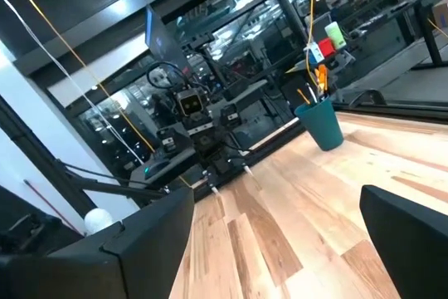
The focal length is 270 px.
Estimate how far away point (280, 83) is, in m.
3.951
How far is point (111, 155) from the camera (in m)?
3.665
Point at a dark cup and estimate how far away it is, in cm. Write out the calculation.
Position in the image: (316, 115)
Edge pixels: (307, 130), (336, 119)
Size in the image = sqrt((336 - 307)^2 + (130 - 119)^2) = 31 px
Physical size ≈ 6.5 cm
Distance from the camera = focal length * physical size / size in the image = 270 * 6.5 / 31 = 56.6 cm
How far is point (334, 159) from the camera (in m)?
0.541
